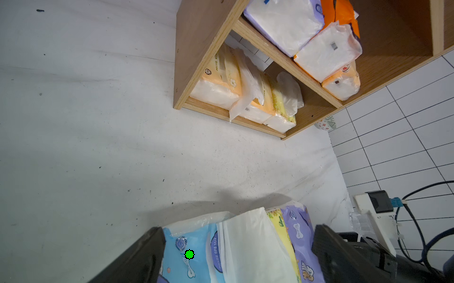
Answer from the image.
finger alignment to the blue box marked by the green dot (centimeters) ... left 5; down 10
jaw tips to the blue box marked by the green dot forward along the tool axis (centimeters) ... 4
